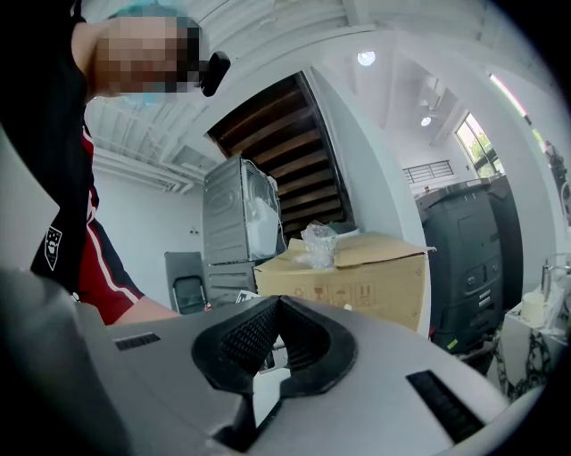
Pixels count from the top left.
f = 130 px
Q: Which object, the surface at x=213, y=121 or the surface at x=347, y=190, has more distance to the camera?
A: The surface at x=347, y=190.
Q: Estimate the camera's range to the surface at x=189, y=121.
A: 106.8cm.
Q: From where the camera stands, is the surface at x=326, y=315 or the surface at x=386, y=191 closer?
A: The surface at x=326, y=315.
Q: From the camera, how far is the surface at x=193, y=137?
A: 128.5cm.
